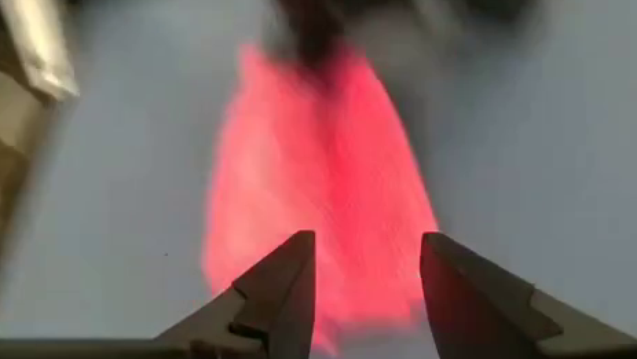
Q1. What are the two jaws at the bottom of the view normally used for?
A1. Grasping and holding objects.

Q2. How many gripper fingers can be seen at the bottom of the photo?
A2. There are two gripper fingers.

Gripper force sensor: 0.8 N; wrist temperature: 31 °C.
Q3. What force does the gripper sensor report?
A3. 0.8 N

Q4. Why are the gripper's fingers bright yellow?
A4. They aren't yellow; the gripper's fingers are dark, black or grey.

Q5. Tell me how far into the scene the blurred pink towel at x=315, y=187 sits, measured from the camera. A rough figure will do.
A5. 20 centimeters

